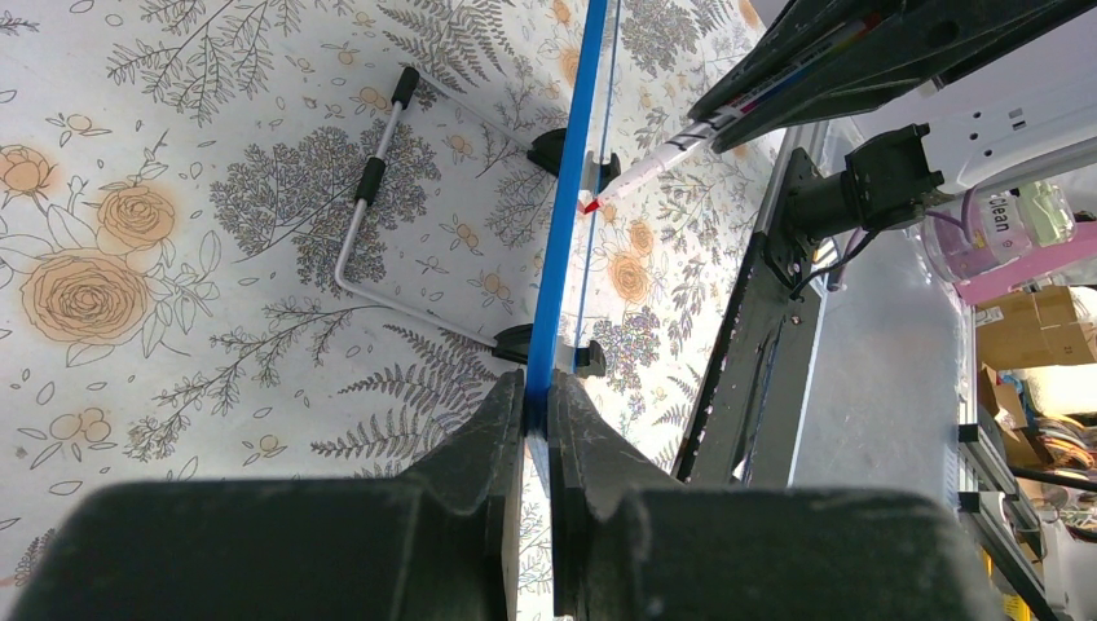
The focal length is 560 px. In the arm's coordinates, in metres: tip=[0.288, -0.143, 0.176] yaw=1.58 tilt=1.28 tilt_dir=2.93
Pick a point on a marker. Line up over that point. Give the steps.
Marker: at (695, 136)
Spot straight below the gripper: (346, 441)
Error right in the picture ≈ 0.066 m
Error up in the picture ≈ 0.105 m
Picture right, in the arm's axes = (cos(yaw), sin(yaw)) = (cos(1.58), sin(1.58)) = (-0.009, 1.000)
Picture up, in the arm's axes = (-sin(yaw), cos(yaw)) = (-1.000, -0.009)
Move = error right × picture right + error up × picture up = 0.066 × (-0.009, 1.000) + 0.105 × (-1.000, -0.009) = (-0.106, 0.065) m
Goal = tip + move = (0.288, -0.143) + (-0.106, 0.065) = (0.182, -0.078) m
Distance to move = √((-0.106)² + 0.065²) = 0.124 m
Already lined up (within 0.02 m)? 0.124 ≥ 0.02, so no
